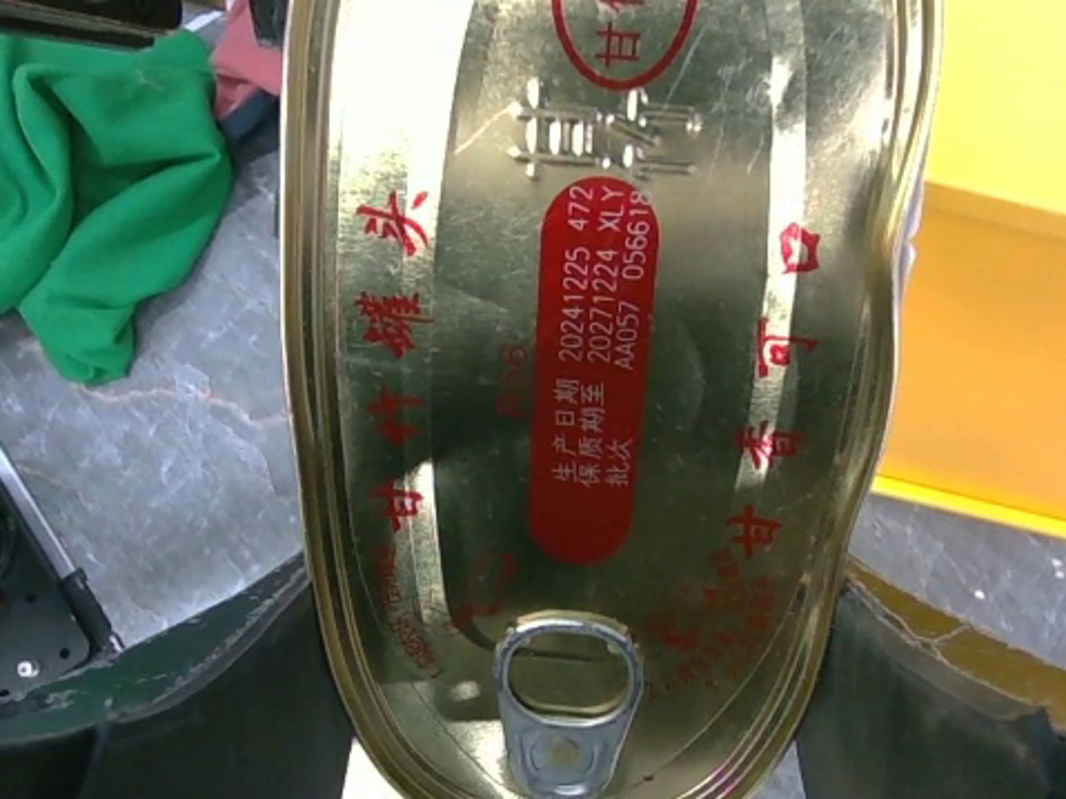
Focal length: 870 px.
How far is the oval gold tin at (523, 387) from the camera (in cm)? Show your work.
True span ≈ 7.1 cm
Endpoints: (290, 387), (893, 387)
Span in the image = 893 − 290 = 603 px
Distance from the camera = focal length × true span / span in the image = 870 × 7.1 / 603 = 10.2 cm
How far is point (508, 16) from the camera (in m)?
0.088
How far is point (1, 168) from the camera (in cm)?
50.7
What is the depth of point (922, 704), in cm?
8.5
